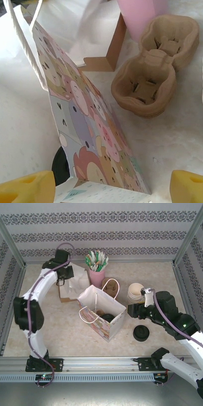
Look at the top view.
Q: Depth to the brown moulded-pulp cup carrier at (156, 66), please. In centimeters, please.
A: 35.4
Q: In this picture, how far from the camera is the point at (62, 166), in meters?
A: 0.263
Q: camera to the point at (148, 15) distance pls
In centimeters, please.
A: 41.2
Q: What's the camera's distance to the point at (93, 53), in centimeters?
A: 46.6
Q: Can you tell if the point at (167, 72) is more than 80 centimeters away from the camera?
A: no
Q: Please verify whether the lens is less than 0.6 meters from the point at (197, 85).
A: yes
